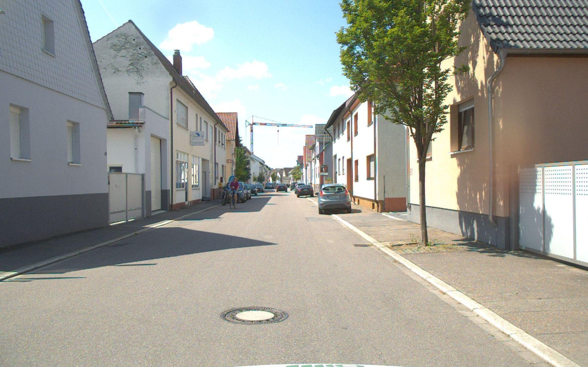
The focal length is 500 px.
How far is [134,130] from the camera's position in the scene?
2248 cm

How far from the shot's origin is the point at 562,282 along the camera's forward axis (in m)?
7.31

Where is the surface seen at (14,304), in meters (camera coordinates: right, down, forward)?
(-3.68, 1.52, 6.59)

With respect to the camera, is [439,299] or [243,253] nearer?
[439,299]

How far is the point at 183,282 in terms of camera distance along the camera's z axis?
7739 mm

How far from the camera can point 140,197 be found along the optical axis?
2194 centimetres

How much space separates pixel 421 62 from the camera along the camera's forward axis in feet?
33.9

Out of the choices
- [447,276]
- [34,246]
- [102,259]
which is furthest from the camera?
[34,246]

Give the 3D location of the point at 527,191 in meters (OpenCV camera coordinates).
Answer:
(4.93, 0.16, 10.43)

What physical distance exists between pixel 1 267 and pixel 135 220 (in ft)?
38.9

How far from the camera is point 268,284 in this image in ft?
25.0

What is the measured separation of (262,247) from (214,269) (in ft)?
9.68

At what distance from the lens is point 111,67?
2741 centimetres

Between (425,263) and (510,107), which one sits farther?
(510,107)

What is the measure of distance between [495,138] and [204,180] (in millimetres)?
33816

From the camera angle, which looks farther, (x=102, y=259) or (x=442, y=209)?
(x=442, y=209)

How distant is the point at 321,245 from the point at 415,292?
5.45 metres

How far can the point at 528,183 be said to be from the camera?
10244 millimetres

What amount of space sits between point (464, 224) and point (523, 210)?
2837mm

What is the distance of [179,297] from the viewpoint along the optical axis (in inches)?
261

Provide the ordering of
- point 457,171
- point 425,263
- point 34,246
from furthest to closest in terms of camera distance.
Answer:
point 457,171
point 34,246
point 425,263

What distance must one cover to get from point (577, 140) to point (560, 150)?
42cm

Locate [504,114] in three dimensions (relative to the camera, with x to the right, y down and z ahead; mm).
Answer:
(4560, -1426, 10718)
